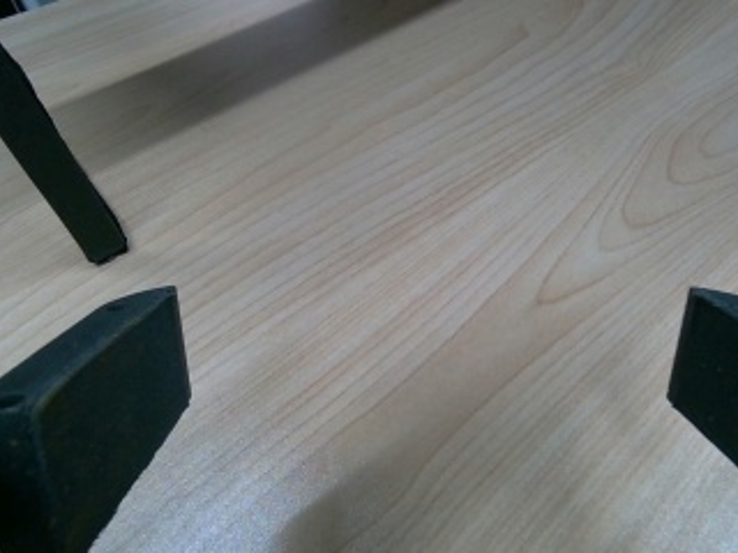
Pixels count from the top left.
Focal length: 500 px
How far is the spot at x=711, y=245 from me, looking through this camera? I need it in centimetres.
23.4

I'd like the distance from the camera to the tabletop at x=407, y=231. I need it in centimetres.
26.2

